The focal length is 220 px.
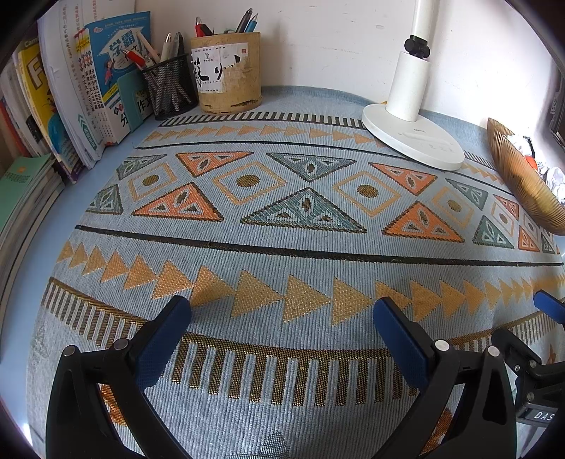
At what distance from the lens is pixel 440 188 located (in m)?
0.175

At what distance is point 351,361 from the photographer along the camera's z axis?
0.307ft

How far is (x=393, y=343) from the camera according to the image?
0.079 metres

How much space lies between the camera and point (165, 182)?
6.94 inches

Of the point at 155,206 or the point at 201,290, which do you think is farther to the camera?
the point at 155,206

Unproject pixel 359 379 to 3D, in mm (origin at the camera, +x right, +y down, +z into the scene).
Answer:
(41, 74, 87)

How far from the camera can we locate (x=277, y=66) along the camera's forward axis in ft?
0.887

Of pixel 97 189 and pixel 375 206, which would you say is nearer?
pixel 375 206

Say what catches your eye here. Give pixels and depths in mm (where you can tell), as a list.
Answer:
- patterned mat (283, 226): 145 mm
- bamboo pen holder (226, 70): 209 mm
- black mesh pen cup (169, 89)

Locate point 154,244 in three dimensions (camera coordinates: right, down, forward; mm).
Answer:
(-90, 6, 136)

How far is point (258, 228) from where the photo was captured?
5.69 inches

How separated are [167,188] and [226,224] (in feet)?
0.248

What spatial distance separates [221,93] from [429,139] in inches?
10.84

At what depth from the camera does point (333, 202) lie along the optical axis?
6.25 inches

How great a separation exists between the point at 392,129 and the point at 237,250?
227 millimetres

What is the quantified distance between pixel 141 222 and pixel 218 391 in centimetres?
13.5

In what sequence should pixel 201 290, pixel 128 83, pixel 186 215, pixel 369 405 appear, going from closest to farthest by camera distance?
1. pixel 369 405
2. pixel 201 290
3. pixel 186 215
4. pixel 128 83

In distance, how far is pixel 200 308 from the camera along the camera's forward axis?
0.366 ft
